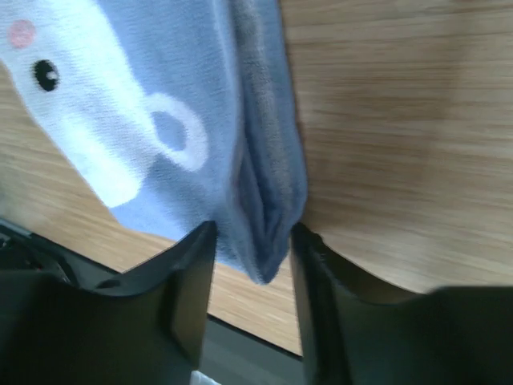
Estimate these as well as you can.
<question>Ignoring left-right and up-down, how far ahead of the fingers along the gripper's axis is the blue towel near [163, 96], in cm?</question>
<answer>2.8cm</answer>
<question>Within 2.8cm, is the end effector aimed at the blue towel?</question>
<answer>no</answer>
